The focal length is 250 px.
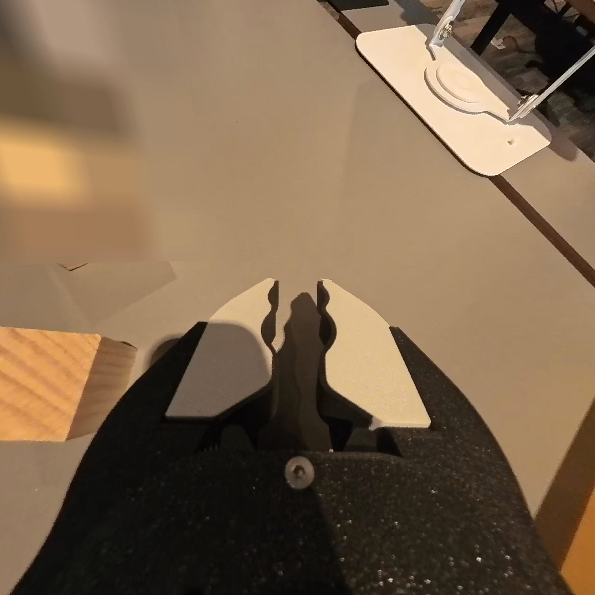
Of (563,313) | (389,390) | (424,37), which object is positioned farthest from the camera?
(424,37)

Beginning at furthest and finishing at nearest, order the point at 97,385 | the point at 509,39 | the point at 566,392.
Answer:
the point at 509,39, the point at 566,392, the point at 97,385

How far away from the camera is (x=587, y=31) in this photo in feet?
3.499

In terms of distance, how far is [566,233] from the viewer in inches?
9.85

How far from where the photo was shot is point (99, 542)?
4.0 centimetres

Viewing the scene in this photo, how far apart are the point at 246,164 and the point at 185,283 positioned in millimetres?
110

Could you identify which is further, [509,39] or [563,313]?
[509,39]

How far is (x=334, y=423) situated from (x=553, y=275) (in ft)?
0.808

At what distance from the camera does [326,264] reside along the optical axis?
18.3cm

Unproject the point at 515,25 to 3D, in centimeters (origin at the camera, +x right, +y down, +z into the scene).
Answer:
(214.0, -266.9, 245.0)

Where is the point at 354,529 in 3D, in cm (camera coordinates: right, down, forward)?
(1.0, 3.9, 4.2)

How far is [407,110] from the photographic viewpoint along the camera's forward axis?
0.266 metres

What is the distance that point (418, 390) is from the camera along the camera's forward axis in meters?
0.069

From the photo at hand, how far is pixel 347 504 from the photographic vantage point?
0.044 m

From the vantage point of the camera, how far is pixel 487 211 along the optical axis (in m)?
0.238

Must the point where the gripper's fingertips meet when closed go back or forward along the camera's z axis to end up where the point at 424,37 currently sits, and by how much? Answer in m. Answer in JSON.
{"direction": "forward", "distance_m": 0.177}

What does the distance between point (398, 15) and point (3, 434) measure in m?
0.545

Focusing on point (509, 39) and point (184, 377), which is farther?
point (509, 39)

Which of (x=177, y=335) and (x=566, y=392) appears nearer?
(x=177, y=335)

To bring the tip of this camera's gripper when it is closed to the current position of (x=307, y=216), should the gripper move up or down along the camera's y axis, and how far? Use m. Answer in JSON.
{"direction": "up", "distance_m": 0.052}

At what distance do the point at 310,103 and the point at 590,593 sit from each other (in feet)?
1.247

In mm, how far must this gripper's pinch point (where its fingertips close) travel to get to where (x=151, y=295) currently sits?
89

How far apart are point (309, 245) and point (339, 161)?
0.307 ft

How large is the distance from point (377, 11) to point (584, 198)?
34.2 cm

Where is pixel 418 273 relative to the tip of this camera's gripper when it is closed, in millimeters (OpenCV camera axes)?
(96, -8, 54)

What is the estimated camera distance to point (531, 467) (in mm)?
162

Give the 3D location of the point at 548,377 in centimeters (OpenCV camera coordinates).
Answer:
(18.9, 6.1, 18.8)
